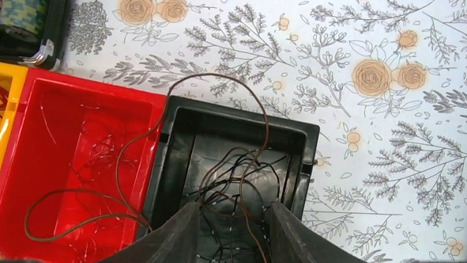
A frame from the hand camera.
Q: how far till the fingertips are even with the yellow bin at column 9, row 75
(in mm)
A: 140 mm
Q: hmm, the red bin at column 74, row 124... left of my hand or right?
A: left
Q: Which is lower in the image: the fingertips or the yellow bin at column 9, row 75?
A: the fingertips
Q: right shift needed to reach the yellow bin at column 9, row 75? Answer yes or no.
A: no
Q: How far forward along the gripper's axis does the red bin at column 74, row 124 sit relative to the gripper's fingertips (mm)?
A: 152 mm
